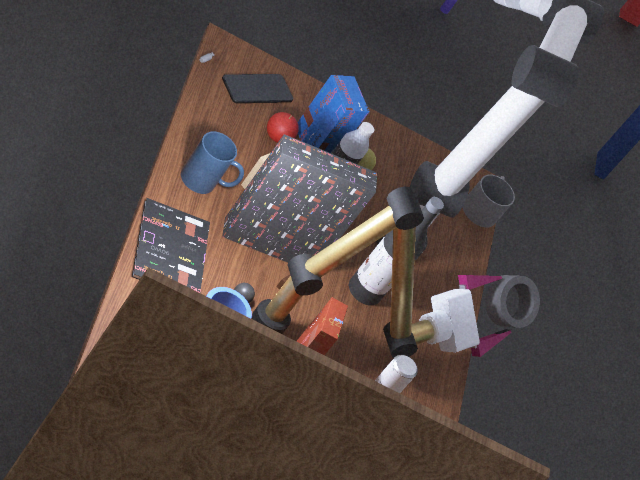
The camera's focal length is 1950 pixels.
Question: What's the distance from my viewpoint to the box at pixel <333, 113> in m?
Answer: 4.09 m, roughly.

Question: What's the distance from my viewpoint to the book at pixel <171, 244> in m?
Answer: 3.82 m, roughly.

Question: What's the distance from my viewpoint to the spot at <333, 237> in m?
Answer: 3.89 m, roughly.

